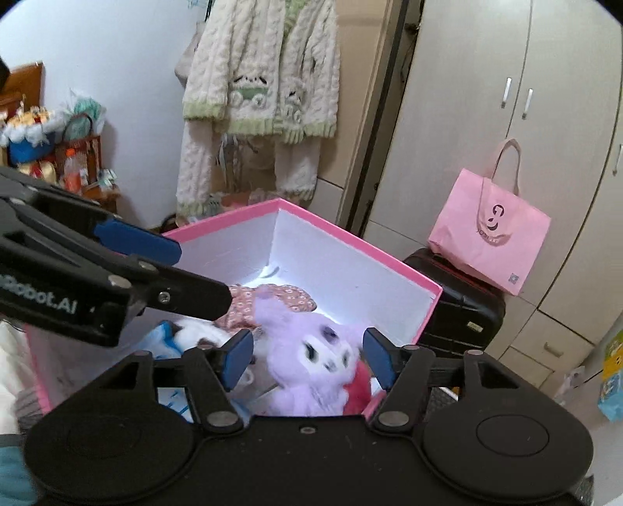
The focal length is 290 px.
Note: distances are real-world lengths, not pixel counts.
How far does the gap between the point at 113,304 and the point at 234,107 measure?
0.86 m

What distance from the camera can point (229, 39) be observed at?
0.60 metres

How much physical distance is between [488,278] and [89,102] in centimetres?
153.2

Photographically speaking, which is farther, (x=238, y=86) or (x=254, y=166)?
(x=254, y=166)

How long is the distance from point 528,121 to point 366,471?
960mm

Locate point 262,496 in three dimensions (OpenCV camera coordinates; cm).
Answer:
(-0.7, 3.6, 3.6)

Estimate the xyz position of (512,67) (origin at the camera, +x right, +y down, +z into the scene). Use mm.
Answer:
(608, -602, 527)

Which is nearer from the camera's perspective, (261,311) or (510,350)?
(261,311)

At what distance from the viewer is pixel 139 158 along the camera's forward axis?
116.3 centimetres

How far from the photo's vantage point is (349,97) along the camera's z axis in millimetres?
966

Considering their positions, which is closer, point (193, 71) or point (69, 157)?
point (193, 71)

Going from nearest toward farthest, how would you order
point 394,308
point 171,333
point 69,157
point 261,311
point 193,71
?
point 171,333, point 261,311, point 394,308, point 193,71, point 69,157

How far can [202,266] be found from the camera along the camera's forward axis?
0.28 m

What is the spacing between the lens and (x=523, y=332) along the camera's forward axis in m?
0.82

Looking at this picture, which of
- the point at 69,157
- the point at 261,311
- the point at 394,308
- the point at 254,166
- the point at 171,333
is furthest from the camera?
the point at 254,166

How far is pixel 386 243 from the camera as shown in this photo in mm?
1017

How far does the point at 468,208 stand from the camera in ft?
2.36

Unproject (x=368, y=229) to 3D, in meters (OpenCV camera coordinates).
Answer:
(0.226, -0.152, 1.036)

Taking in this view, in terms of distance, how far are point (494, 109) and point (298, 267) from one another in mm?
791

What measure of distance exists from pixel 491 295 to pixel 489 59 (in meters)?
0.72

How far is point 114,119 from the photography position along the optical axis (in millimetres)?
951

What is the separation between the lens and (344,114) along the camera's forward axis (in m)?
1.01

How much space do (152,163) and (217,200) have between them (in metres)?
0.51
